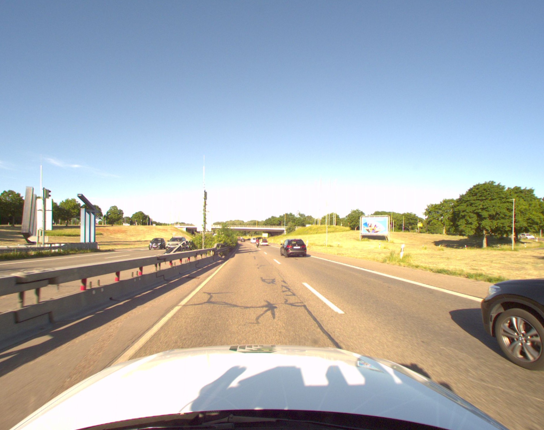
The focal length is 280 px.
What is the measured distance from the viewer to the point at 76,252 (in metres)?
25.0

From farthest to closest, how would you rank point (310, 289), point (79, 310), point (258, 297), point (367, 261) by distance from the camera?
point (367, 261) → point (310, 289) → point (258, 297) → point (79, 310)

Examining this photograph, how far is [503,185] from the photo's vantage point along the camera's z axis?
62.1m

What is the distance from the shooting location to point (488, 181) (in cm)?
6243

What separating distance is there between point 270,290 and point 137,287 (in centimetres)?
381

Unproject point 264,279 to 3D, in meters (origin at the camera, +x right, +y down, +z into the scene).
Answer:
(-0.34, 2.39, 10.44)

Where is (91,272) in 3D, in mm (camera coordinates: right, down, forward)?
(-3743, 1156, 5461)

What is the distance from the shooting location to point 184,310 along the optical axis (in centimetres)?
582

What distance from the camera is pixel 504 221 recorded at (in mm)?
62775

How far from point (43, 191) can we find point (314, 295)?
88.7 feet

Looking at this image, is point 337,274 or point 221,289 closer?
point 221,289

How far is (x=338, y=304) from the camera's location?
6.50m

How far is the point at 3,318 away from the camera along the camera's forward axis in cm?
356

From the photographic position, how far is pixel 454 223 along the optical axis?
7055 cm

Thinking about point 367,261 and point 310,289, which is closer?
point 310,289

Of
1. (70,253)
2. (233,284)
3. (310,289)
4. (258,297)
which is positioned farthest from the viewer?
(70,253)

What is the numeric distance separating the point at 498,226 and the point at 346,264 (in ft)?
221

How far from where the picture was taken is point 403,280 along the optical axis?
10057 mm

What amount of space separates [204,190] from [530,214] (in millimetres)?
72394

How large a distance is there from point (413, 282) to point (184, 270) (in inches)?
350

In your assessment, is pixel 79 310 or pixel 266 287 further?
pixel 266 287

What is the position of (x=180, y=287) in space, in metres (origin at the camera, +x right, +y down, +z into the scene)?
(-2.85, 2.23, 8.40)

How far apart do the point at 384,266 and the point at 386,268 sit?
17cm
